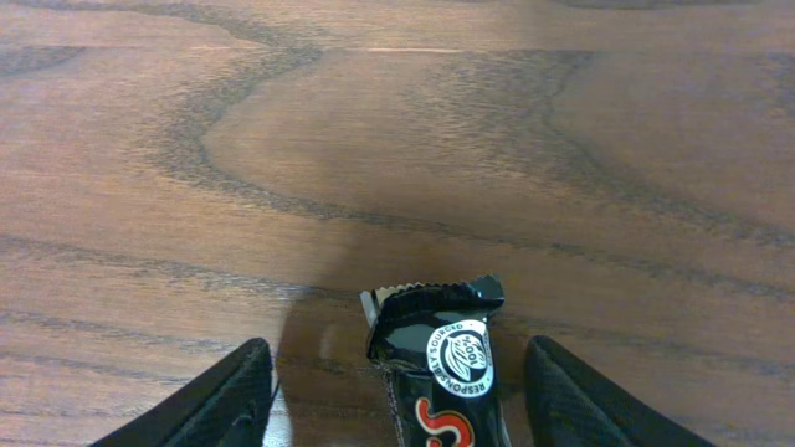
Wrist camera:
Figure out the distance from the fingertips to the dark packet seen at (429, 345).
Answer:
19 mm
